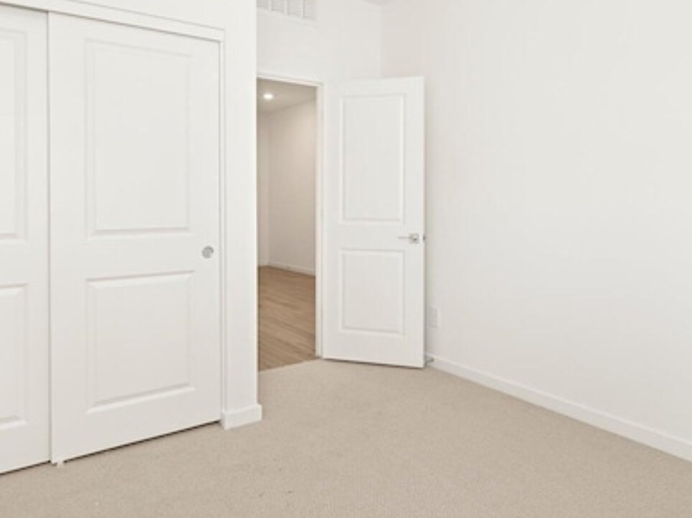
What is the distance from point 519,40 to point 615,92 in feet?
2.59

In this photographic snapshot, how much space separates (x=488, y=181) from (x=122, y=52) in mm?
2287

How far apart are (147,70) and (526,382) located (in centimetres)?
282

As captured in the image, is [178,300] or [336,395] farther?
[336,395]

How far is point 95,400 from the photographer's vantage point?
9.01ft

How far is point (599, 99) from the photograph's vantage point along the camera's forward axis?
271cm

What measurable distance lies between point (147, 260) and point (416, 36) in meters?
2.61

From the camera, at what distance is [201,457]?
269 cm

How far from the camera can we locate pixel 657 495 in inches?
86.8

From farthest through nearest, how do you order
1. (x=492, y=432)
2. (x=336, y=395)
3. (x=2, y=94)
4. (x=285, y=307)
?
(x=285, y=307) → (x=336, y=395) → (x=492, y=432) → (x=2, y=94)

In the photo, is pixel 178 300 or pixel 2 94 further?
pixel 178 300

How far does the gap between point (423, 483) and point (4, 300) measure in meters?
2.02

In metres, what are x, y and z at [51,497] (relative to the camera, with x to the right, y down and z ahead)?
(-1.19, 0.96, 2.40)

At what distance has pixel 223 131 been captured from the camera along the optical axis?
9.42 feet

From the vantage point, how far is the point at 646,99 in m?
2.49

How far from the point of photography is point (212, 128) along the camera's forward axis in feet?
9.38

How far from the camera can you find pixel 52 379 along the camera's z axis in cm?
264

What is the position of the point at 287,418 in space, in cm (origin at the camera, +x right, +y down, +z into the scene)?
(-31, 88, 312)

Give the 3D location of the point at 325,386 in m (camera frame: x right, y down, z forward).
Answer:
(-0.12, 0.83, 3.63)

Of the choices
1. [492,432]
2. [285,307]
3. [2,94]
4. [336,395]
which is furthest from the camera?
[285,307]

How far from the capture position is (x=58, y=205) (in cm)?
255

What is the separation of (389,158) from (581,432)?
7.12 ft

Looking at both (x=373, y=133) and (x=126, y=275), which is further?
(x=373, y=133)
